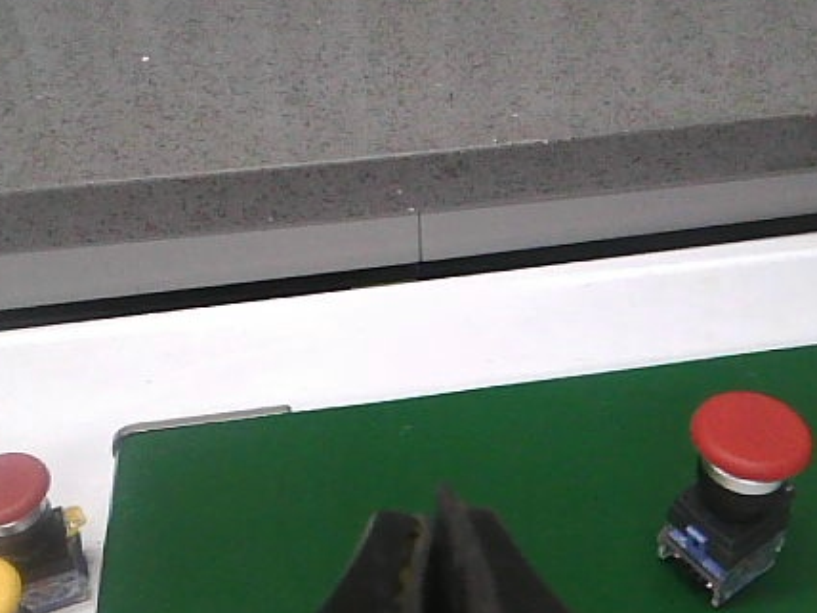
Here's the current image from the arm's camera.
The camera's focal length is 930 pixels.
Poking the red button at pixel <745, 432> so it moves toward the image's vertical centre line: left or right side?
Right.
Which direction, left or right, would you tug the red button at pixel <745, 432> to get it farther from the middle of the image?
Right.
